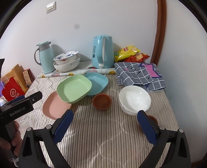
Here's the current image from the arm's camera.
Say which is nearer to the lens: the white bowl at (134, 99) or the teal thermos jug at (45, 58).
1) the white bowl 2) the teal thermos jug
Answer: 1
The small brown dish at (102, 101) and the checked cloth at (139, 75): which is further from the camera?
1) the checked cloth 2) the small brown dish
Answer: 1
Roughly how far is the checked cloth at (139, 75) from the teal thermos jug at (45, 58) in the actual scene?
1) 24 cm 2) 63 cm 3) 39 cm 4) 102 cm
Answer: 2
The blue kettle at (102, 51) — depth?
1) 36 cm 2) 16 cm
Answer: 1
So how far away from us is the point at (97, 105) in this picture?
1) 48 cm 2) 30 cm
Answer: 2
